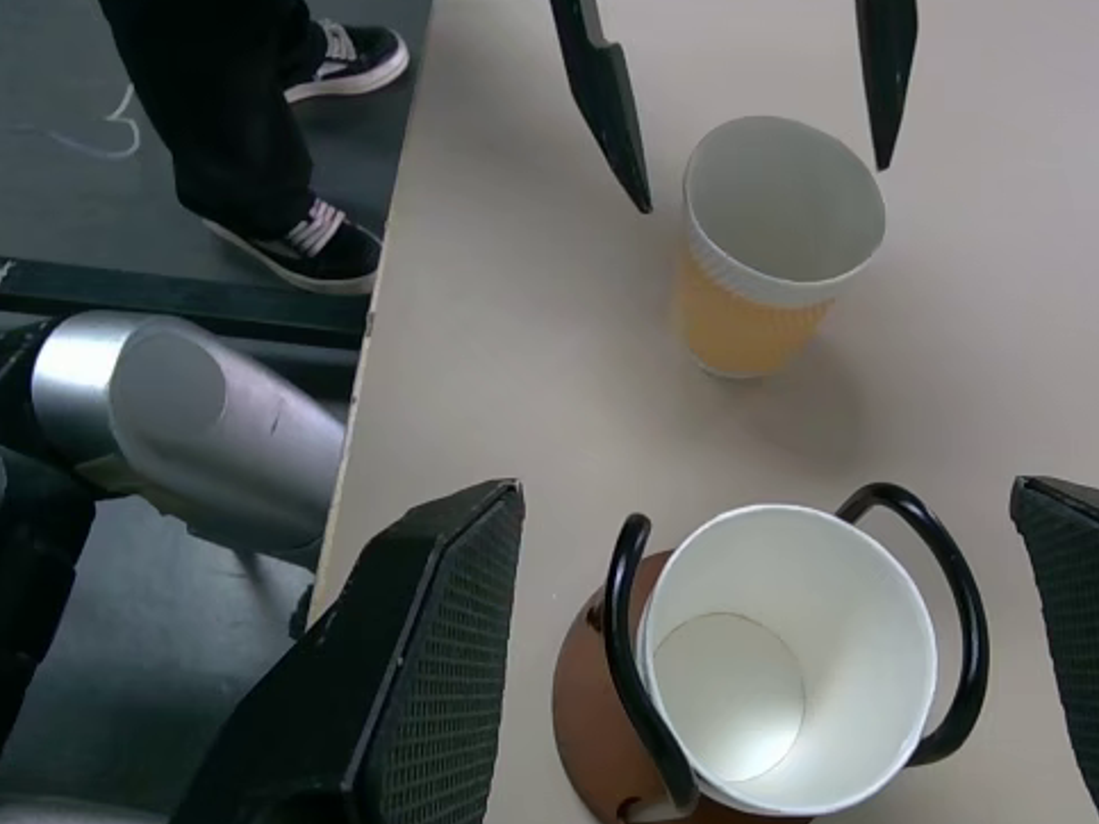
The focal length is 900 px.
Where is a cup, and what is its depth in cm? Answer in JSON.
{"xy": [783, 203], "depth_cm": 32.8}
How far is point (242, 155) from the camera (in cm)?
102.0
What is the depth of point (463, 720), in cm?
7.8
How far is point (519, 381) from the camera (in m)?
0.347
